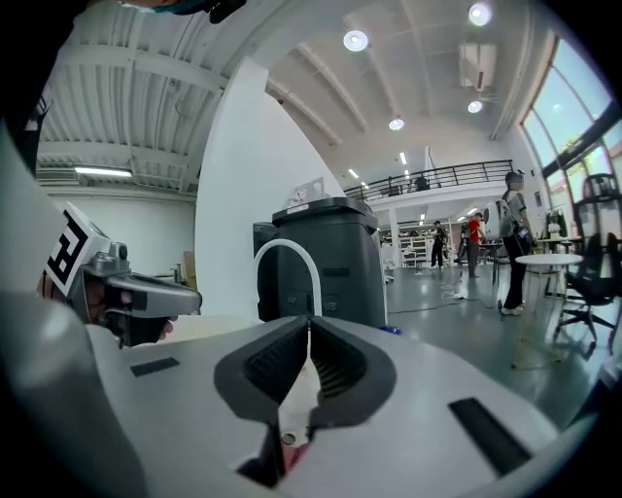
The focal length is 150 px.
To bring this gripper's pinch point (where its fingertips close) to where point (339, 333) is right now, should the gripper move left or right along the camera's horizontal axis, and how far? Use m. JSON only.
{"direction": "right", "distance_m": 0.024}

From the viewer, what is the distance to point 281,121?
216.1 centimetres

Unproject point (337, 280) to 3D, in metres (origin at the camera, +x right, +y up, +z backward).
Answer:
(0.113, -0.150, -0.625)

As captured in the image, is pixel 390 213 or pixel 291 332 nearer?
pixel 291 332

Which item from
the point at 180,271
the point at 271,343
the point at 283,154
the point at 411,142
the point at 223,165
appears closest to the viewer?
the point at 271,343

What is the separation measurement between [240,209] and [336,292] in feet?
1.93

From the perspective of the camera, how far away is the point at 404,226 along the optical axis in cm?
523.7

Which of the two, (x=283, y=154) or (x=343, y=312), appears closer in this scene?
(x=343, y=312)

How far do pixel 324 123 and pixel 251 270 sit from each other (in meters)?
5.97

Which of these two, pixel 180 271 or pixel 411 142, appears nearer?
pixel 180 271

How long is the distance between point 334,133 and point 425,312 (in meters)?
6.31

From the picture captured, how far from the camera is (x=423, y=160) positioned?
4.03 metres

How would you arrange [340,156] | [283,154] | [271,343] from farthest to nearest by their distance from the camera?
[340,156] → [283,154] → [271,343]

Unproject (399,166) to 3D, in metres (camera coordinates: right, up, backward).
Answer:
(3.282, 2.965, -4.600)

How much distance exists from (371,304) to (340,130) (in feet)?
20.84

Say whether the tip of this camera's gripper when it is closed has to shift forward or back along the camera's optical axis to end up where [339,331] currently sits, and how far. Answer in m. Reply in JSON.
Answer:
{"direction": "back", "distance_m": 0.023}

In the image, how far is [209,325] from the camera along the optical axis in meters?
0.43

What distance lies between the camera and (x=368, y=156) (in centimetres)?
501.4

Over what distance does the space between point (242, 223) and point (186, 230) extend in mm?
3613

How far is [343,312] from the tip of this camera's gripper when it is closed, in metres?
0.57

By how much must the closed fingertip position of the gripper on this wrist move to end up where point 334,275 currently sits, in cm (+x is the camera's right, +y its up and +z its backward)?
(10.8, -7.6, -52.5)

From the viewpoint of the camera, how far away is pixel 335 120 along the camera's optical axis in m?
4.31

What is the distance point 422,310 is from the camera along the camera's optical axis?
154.2 centimetres

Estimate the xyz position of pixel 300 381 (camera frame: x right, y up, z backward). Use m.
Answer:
(-0.028, -0.346, -0.295)

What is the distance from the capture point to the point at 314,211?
652mm

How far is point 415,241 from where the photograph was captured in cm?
499.3

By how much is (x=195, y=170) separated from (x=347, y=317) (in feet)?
10.51
